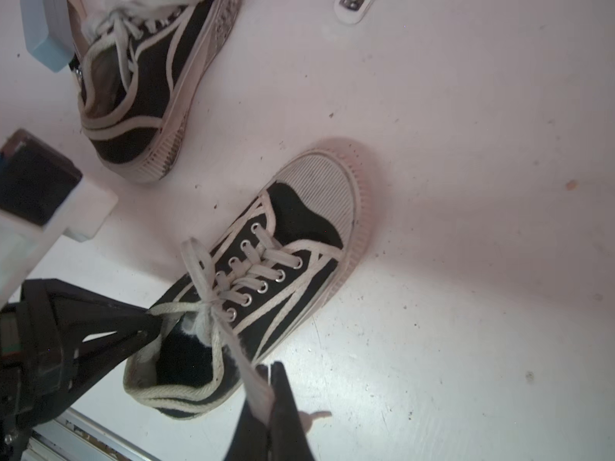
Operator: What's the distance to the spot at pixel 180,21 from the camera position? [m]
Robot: Approx. 0.216 m.
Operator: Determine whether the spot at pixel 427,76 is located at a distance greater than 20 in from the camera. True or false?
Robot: False.
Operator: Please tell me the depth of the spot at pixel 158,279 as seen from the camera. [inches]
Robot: Approx. 10.0 in.
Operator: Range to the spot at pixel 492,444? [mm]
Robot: Approx. 214 mm.
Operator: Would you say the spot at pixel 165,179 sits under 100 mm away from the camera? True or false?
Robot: False.
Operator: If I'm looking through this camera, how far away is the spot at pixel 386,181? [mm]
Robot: Approx. 236 mm.
